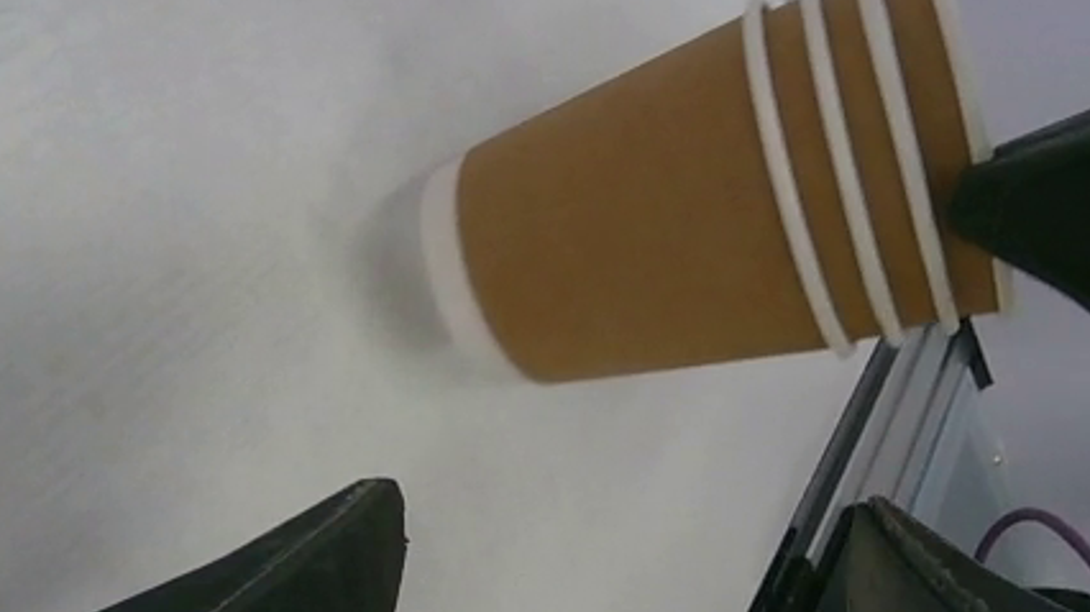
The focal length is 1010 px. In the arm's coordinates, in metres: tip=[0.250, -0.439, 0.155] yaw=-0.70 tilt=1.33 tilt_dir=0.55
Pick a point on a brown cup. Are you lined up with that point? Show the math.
Brown cup: at (605, 241)
Where the gripper would land if it went straight down: (172, 564)
Gap right in the image ≈ 0.041 m
Gap up in the image ≈ 0.070 m
Image right, in the arm's axes = (cos(yaw), sin(yaw)) = (cos(-0.70), sin(-0.70)) = (0.765, -0.644)
Image up, in the arm's axes = (-sin(yaw), cos(yaw)) = (0.644, 0.765)
Move = gap right · image right + gap up · image up = 0.041 · (0.765, -0.644) + 0.070 · (0.644, 0.765) = (0.076, 0.027) m
Target = tip + move = (0.250, -0.439) + (0.076, 0.027) = (0.326, -0.412) m
Distance to move = √(0.076² + 0.027²) = 0.081 m
Lined up (within 0.02 m)? 0.081 ≥ 0.02, so no
